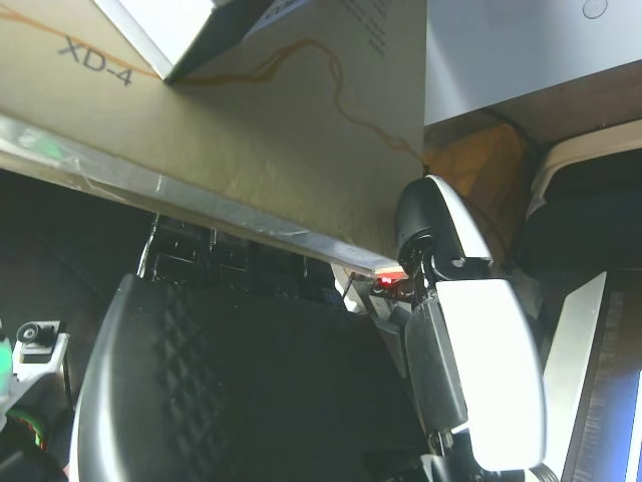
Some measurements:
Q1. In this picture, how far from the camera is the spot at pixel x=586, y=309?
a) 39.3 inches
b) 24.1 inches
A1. b

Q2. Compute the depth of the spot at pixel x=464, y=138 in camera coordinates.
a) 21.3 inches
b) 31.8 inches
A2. b

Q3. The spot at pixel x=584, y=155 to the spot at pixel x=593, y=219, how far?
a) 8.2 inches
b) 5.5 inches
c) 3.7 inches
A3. b

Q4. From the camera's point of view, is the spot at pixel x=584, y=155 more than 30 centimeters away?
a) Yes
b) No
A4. a

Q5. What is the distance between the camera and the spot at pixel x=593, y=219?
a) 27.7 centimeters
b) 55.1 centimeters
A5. b

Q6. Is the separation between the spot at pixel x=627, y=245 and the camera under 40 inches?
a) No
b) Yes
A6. b

